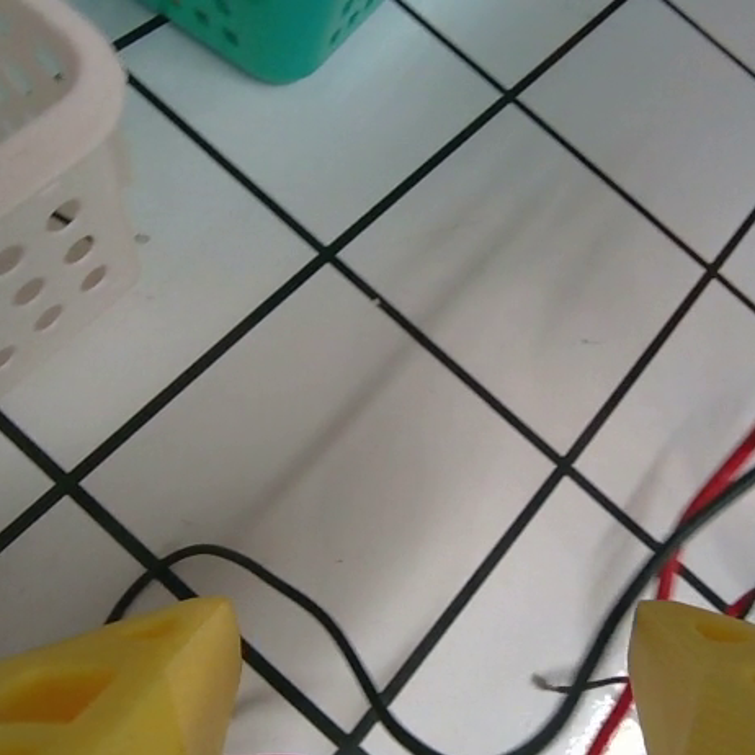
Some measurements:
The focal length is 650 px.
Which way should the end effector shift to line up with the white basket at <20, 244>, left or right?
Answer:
Left.
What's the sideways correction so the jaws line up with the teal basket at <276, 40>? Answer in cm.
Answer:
4.7 centimetres to the left.
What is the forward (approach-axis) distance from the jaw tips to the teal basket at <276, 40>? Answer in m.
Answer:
Approx. 0.150 metres.
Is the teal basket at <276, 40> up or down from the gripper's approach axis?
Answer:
Up.
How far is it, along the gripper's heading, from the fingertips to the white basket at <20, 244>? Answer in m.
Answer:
Approx. 0.057 metres.
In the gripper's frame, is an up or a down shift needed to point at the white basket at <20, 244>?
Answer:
Up.
